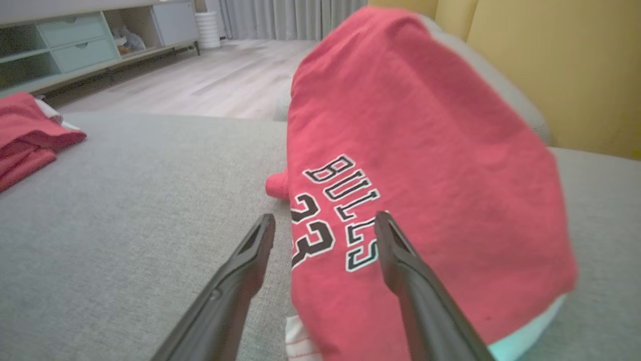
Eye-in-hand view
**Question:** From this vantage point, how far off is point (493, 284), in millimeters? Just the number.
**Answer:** 110

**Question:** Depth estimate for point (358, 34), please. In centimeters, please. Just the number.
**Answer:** 13.4

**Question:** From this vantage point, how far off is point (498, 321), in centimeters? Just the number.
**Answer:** 10.5

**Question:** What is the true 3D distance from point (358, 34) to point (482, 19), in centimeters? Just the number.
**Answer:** 126.0

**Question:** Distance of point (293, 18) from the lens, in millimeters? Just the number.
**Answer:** 3072

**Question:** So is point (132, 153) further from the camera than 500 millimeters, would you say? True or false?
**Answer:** False.

